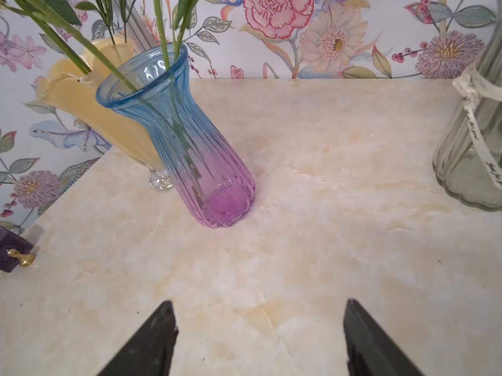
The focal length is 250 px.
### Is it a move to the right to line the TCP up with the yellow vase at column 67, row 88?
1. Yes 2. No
2. No

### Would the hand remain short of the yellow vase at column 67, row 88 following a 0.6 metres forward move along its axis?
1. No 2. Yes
1. No

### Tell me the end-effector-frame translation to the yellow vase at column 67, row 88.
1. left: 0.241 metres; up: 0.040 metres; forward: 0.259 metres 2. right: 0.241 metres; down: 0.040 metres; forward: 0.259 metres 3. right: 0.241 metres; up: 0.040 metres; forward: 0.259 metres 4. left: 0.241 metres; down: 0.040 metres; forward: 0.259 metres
1. left: 0.241 metres; up: 0.040 metres; forward: 0.259 metres

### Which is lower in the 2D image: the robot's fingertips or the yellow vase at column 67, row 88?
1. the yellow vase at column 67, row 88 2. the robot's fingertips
2. the robot's fingertips

